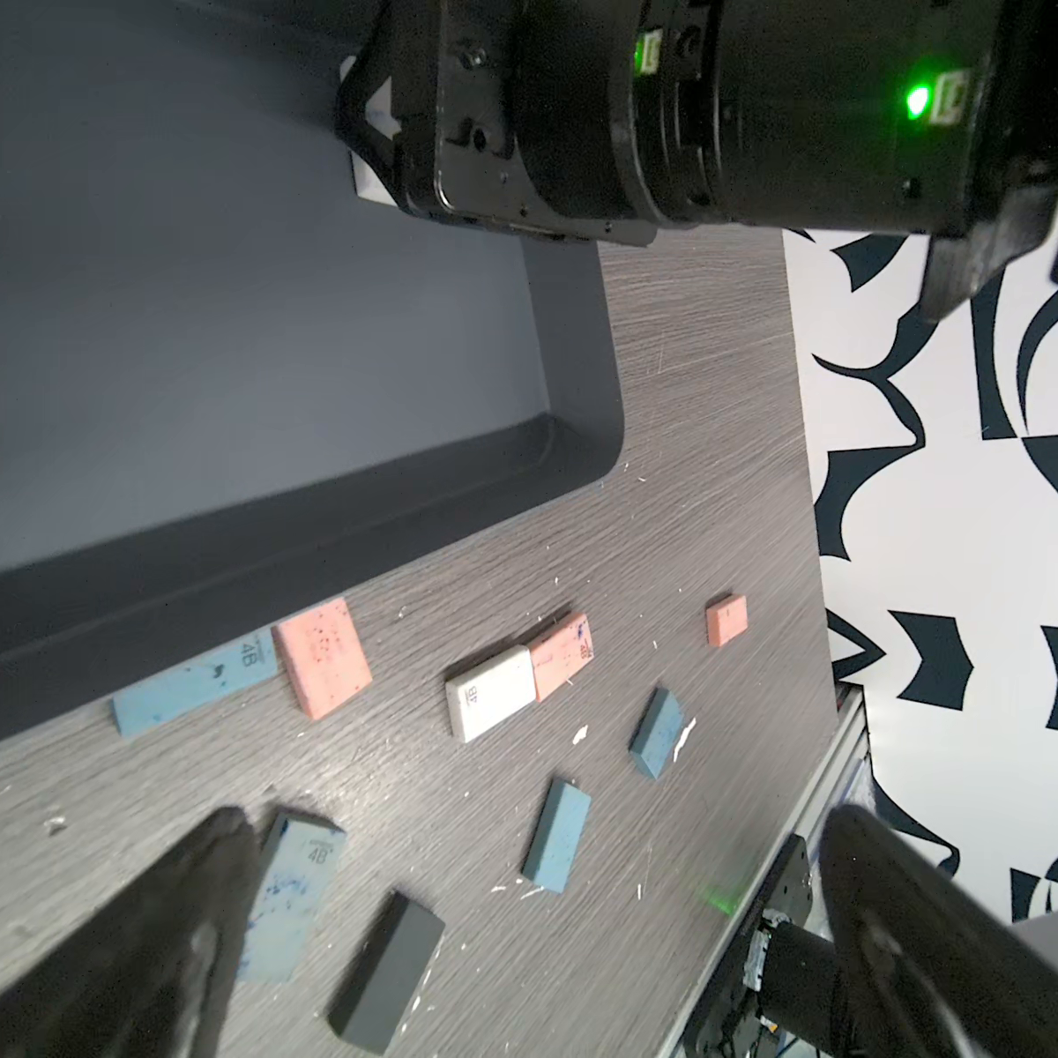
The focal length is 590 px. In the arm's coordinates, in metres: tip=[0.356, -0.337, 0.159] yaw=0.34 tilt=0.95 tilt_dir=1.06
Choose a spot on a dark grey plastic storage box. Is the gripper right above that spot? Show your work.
Dark grey plastic storage box: pixel (216, 588)
Going straight down, the gripper lands at: (214, 707)
Gap right in the picture ~ -0.004 m
Gap up in the picture ~ 0.036 m
Picture right, in the arm's axes = (cos(yaw), sin(yaw)) = (cos(0.34), sin(0.34)) = (0.943, 0.333)
Picture up, in the arm's axes = (-sin(yaw), cos(yaw)) = (-0.333, 0.943)
Move = gap right * picture right + gap up * picture up = -0.004 * (0.943, 0.333) + 0.036 * (-0.333, 0.943) = (-0.016, 0.033) m
Goal = tip + move = (0.356, -0.337) + (-0.016, 0.033) = (0.340, -0.304) m
Length of the move = sqrt((-0.016)**2 + 0.033**2) = 0.037 m
Lined up (within 0.02 m)? 0.037 >= 0.02, so no
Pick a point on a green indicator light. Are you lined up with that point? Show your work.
Green indicator light: pixel (914, 97)
Going straight down, the gripper lands at: (214, 707)
Gap right in the picture ~ 0.030 m
Gap up in the picture ~ 0.109 m
Picture right, in the arm's axes = (cos(yaw), sin(yaw)) = (cos(0.34), sin(0.34)) = (0.943, 0.333)
Picture up, in the arm's axes = (-sin(yaw), cos(yaw)) = (-0.333, 0.943)
Move = gap right * picture right + gap up * picture up = 0.030 * (0.943, 0.333) + 0.109 * (-0.333, 0.943) = (-0.008, 0.113) m
Goal = tip + move = (0.356, -0.337) + (-0.008, 0.113) = (0.348, -0.224) m
Length of the move = sqrt((-0.008)**2 + 0.113**2) = 0.113 m
Lined up (within 0.02 m)? 0.113 >= 0.02, so no
